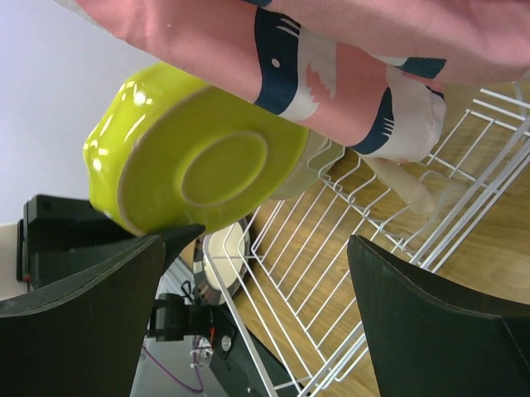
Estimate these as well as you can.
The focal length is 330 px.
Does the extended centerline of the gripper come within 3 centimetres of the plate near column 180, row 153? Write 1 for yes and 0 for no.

0

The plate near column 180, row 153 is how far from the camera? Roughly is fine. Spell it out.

twenty-two centimetres

